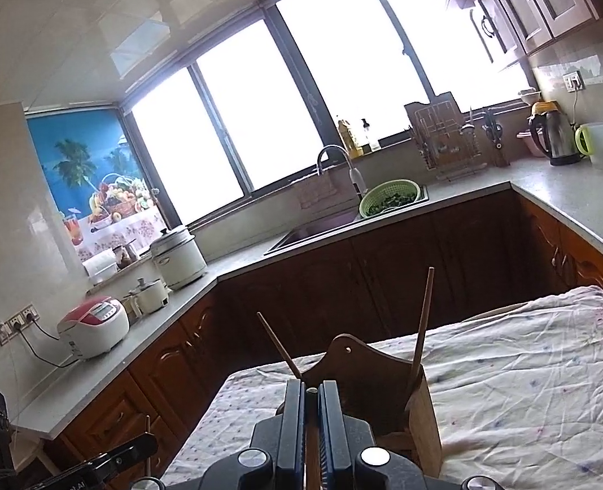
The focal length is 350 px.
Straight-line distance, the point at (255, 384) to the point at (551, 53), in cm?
178.0 centimeters
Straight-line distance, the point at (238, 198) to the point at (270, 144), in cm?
44.1 centimeters
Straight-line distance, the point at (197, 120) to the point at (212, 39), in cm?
60.6 centimeters
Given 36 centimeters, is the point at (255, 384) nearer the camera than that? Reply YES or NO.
NO
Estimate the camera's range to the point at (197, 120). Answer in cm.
231.0 centimeters
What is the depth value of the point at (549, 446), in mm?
258 millimeters
